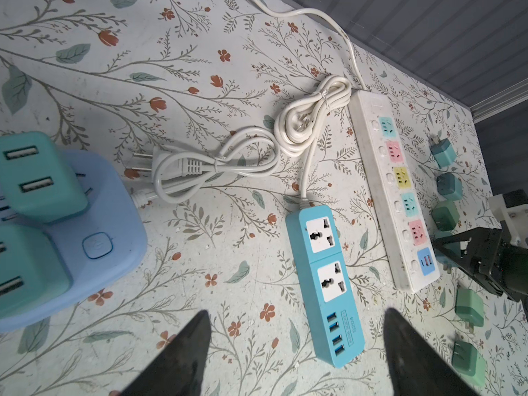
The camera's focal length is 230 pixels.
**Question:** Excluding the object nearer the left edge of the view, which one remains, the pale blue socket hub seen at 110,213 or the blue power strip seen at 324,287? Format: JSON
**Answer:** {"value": "the blue power strip"}

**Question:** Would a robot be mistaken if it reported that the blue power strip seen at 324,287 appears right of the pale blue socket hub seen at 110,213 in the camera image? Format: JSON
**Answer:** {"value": "no"}

